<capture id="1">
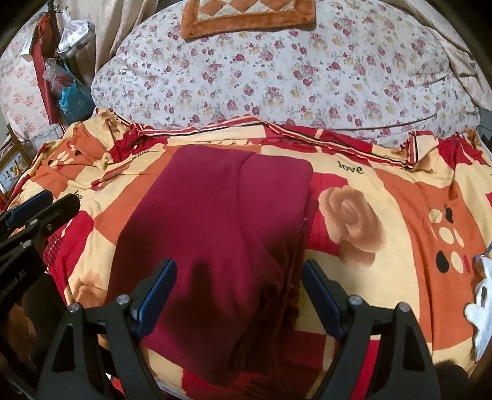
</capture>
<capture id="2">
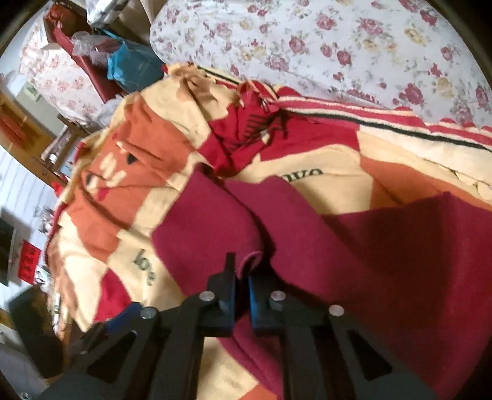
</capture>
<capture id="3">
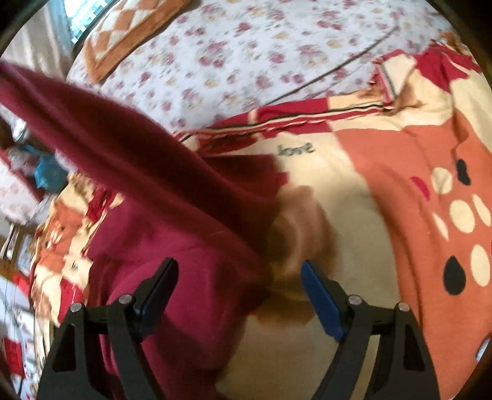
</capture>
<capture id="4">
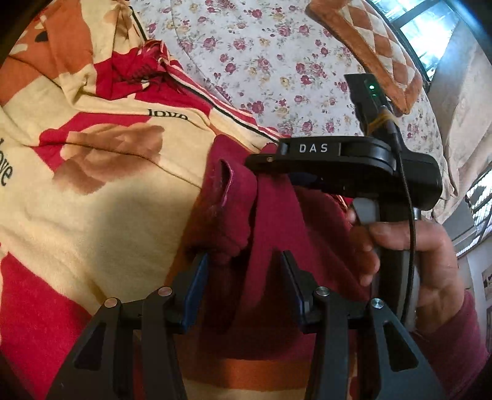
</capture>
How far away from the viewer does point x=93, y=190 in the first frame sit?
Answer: 366 mm
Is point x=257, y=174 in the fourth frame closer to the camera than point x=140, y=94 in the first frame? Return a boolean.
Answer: True
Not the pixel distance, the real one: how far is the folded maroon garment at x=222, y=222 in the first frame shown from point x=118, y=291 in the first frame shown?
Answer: 128 mm
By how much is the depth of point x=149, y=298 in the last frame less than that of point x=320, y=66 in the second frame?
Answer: 102 mm
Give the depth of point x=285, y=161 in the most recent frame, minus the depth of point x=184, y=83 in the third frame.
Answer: -191 mm
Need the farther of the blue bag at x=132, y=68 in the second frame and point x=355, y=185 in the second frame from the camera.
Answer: The blue bag at x=132, y=68 in the second frame
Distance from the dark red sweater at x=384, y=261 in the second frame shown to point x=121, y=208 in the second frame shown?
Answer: 301 mm
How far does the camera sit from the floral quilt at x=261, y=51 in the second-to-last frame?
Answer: 258 mm
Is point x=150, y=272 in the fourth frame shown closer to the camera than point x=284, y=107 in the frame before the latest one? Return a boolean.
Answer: True
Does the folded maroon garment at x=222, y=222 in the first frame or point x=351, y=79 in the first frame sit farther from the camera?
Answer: Point x=351, y=79 in the first frame
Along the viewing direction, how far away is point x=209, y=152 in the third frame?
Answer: 341 mm
